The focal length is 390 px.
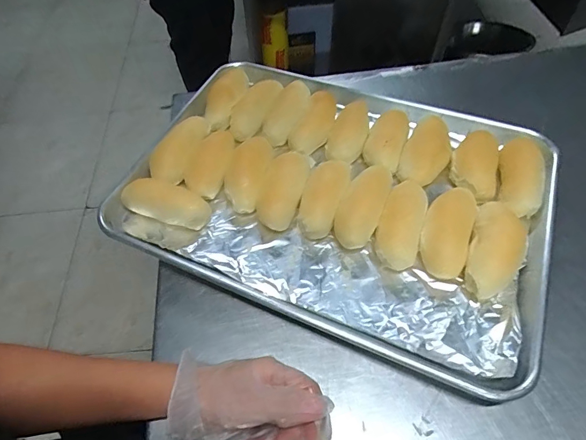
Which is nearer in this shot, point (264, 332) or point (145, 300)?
point (264, 332)

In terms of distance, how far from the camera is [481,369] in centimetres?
34.2

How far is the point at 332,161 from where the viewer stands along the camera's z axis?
0.460 metres

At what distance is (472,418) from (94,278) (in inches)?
57.06

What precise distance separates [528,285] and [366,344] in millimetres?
168

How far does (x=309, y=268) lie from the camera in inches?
16.20

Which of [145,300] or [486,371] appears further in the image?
[145,300]

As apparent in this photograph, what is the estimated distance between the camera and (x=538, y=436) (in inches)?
13.09

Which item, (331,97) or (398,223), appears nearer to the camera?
(398,223)

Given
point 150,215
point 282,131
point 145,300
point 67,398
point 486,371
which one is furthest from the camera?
point 145,300

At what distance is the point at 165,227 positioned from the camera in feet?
1.437

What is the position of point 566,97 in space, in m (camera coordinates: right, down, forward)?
(0.366, -0.165, 0.557)

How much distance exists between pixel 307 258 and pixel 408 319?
11.4cm

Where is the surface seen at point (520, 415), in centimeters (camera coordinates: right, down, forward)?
(18.7, 16.2, 34.1)

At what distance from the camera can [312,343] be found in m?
0.373

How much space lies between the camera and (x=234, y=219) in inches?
17.78

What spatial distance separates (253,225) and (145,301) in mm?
1184

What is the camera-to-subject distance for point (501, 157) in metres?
0.476

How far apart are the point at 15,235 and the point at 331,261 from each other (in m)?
1.605

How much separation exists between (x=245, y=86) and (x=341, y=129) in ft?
0.532

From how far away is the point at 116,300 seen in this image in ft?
4.789

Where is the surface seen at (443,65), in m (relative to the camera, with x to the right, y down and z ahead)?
(0.221, -0.228, 0.601)

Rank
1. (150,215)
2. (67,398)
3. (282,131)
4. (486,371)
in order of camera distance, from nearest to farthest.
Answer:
(67,398) → (486,371) → (150,215) → (282,131)
